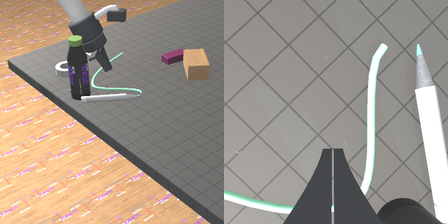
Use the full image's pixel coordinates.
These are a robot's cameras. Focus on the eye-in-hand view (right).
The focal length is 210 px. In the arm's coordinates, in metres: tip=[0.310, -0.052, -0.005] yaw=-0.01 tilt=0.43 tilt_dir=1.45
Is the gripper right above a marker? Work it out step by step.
Marker: at (434, 143)
Spot straight below the gripper: (330, 151)
Error right in the picture ~ 0.075 m
Error up in the picture ~ 0.007 m
Picture right, in the arm's axes = (cos(yaw), sin(yaw)) = (cos(-0.01), sin(-0.01)) = (1.000, -0.010)
Picture up, in the arm's axes = (-sin(yaw), cos(yaw)) = (0.010, 1.000)
Move = error right * picture right + error up * picture up = 0.075 * (1.000, -0.010) + 0.007 * (0.010, 1.000) = (0.075, 0.006) m
Goal = tip + move = (0.310, -0.052) + (0.075, 0.006) = (0.385, -0.046) m
Distance to move = sqrt(0.075**2 + 0.006**2) = 0.075 m
Lined up (within 0.02 m)? 0.075 >= 0.02, so no
